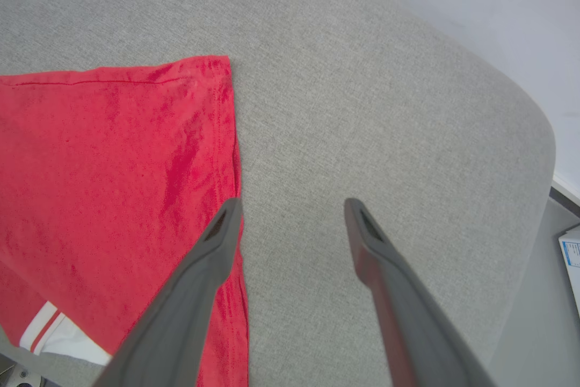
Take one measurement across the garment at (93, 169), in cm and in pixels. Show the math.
True size ≈ 23.0 cm
Edge pixels: (93, 70), (93, 339)
Apparent size = 339 − 70 = 269 px
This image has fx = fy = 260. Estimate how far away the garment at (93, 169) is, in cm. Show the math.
Distance = focal length × true size / apparent size = 260 × 23.0 / 269 = 22.2 cm
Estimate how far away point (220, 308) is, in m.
0.221
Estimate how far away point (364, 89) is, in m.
0.264
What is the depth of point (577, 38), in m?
0.361
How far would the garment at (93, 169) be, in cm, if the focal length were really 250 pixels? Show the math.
Distance = focal length × true size / apparent size = 250 × 23.0 / 269 = 21.4 cm
